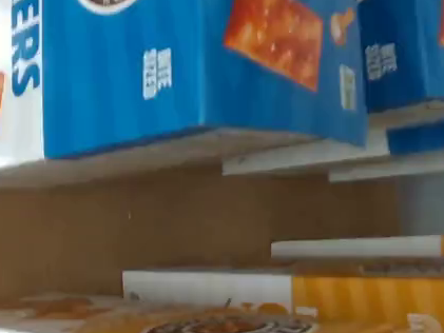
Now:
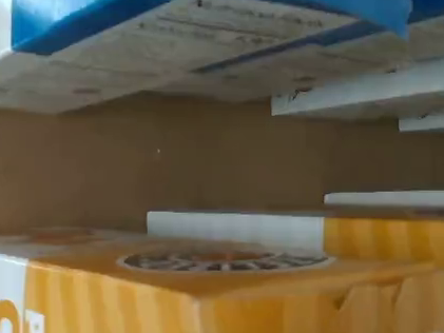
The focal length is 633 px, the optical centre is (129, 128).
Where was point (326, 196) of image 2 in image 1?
[273, 245]
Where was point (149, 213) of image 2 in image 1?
[124, 272]
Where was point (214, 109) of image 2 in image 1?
[175, 173]
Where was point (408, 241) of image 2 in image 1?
[364, 296]
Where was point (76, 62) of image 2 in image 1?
[93, 162]
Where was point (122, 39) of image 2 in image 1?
[144, 151]
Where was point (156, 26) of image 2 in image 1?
[177, 145]
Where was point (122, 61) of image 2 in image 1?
[132, 160]
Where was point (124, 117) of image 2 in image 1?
[99, 187]
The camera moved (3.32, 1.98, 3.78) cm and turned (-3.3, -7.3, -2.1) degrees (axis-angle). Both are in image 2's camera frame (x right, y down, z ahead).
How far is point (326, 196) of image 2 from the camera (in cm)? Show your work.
Match in image 1: (273, 245)
Lens distortion: small
Corrected for the turn = (273, 245) rotated by (3.3, 7.3, 2.1) degrees = (355, 218)
Shift in x = 355 - 326 = 29 px
Pixels from centre = 355 - 129 = 226 px
Depth = (focal length * move right - pixels from centre * move ahead) / shift = (633 * 3.32 - 226 * 3.78) / 29 = (2101.56 - 854.28) / 29 = 1247.28 / 29 = 43.0 cm
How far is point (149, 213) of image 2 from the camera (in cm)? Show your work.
Match in image 1: (124, 272)
Lens distortion: small
Corrected for the turn = (124, 272) rotated by (3.3, 7.3, 2.1) degrees = (200, 236)
Shift in x = 200 - 149 = 51 px
Pixels from centre = 200 - 129 = 71 px
Depth = (focal length * move right - pixels from centre * move ahead) / shift = (633 * 3.32 - 71 * 3.78) / 51 = (2101.56 - 268.38) / 51 = 1833.18 / 51 = 35.9 cm
